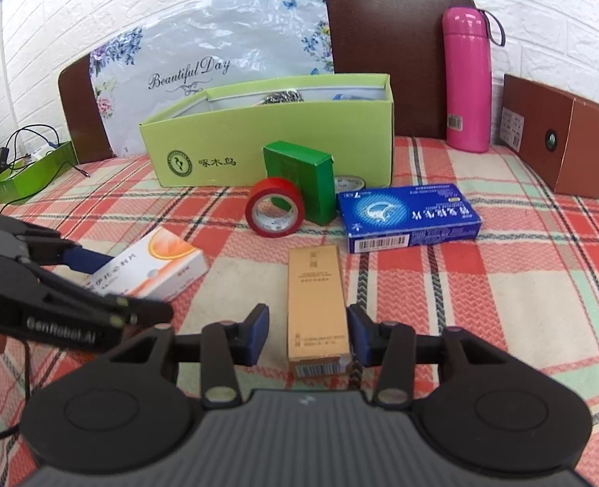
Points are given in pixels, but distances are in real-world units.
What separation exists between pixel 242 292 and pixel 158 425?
154 millimetres

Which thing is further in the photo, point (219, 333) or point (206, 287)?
point (206, 287)

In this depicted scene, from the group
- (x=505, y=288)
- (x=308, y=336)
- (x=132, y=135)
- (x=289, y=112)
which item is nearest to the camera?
(x=308, y=336)

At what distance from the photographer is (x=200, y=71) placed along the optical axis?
0.40 meters

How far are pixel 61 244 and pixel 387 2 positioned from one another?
457mm

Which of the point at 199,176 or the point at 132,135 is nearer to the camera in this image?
the point at 199,176

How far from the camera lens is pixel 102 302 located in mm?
122

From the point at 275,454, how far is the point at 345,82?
15.83 inches

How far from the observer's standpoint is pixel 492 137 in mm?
370

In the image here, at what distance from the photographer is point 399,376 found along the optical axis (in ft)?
0.21

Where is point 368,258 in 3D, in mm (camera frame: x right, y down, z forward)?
(50, 11, 208)

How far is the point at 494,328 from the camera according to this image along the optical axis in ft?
0.48

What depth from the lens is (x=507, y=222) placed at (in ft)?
0.70

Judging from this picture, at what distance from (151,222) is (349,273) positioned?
211mm

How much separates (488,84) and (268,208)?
0.32 m

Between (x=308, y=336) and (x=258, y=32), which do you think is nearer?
(x=308, y=336)

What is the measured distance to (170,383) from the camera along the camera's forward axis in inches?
2.23

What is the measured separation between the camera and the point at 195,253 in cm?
19.8

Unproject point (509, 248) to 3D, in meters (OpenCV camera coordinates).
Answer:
(0.169, 0.005, 0.192)

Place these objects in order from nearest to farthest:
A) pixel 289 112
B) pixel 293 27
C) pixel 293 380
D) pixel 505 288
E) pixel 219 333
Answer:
pixel 219 333 → pixel 293 380 → pixel 505 288 → pixel 289 112 → pixel 293 27

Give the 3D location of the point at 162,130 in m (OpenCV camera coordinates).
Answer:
(-0.154, -0.126, 0.286)

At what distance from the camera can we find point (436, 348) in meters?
0.08

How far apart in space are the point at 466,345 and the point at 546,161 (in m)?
0.31
